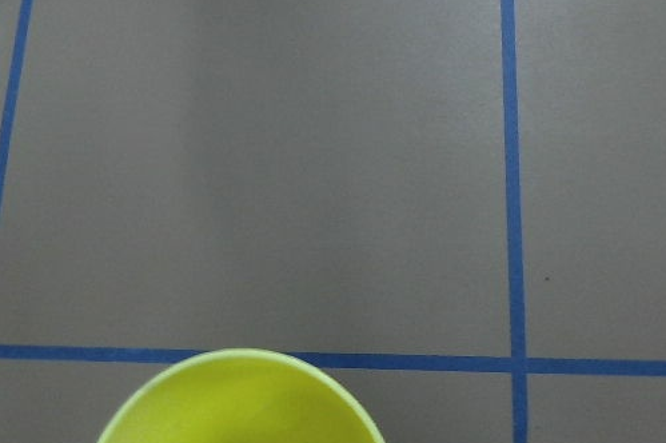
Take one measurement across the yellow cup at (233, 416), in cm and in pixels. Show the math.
True size ≈ 7.5 cm
Edge pixels: (114, 416), (369, 416)
Size in pixels = 369 - 114 = 255 px
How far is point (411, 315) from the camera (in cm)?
43.0
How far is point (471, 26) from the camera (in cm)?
47.8
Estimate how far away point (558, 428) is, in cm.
40.4
